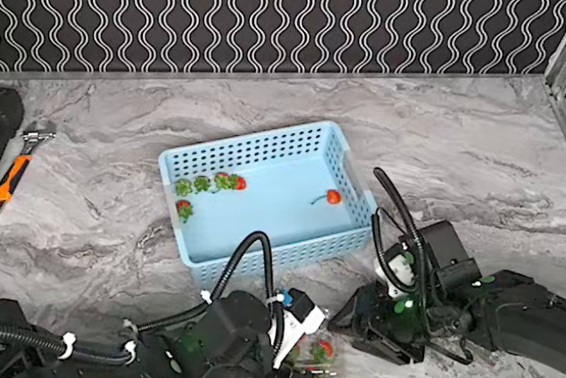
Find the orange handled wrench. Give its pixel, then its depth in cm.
(35, 133), 112.5 cm
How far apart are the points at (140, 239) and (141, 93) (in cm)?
30.5
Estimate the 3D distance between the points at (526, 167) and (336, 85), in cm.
35.2
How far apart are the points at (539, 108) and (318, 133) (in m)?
0.439
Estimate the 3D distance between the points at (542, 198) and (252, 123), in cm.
48.9
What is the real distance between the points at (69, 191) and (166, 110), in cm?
24.0
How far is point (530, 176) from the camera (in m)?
1.092
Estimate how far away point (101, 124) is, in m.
1.141
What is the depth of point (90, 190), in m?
1.079
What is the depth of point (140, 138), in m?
1.138
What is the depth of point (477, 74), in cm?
126.4
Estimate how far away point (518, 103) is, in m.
1.190
